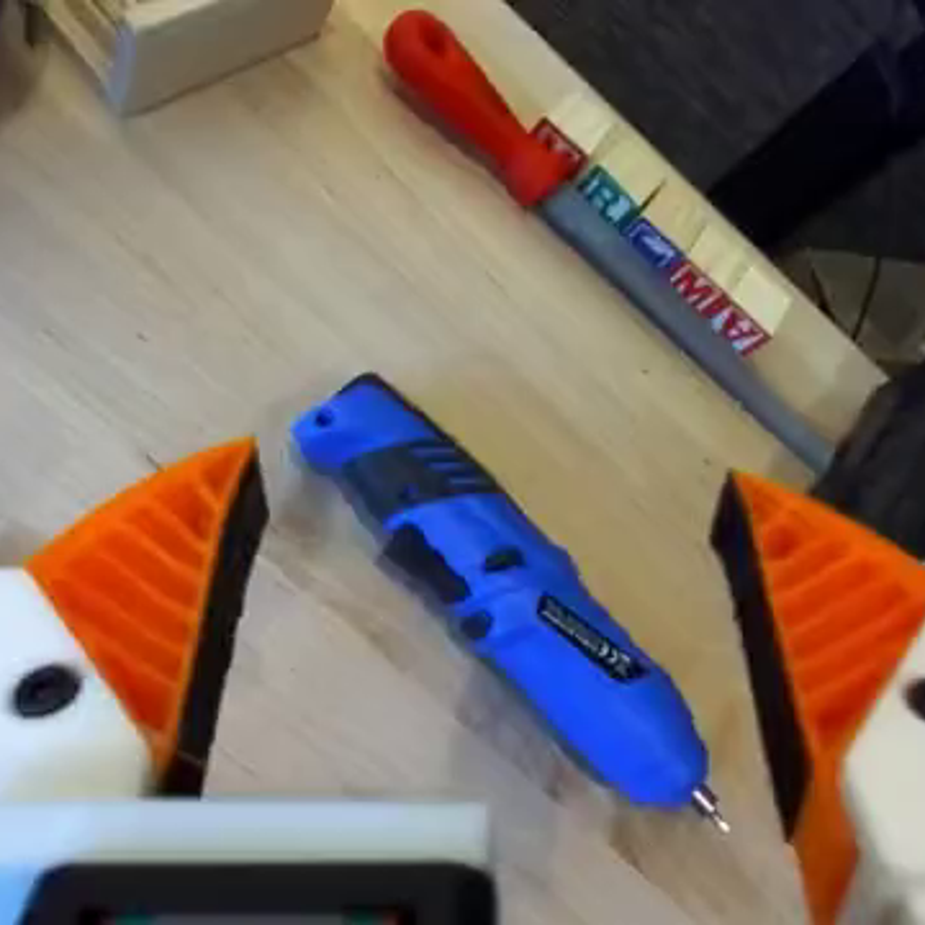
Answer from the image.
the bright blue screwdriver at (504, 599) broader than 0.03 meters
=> Yes
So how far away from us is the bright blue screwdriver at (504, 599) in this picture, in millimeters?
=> It's 341 millimeters away.
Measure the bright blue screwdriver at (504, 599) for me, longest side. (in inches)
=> That's around 9.0 inches.
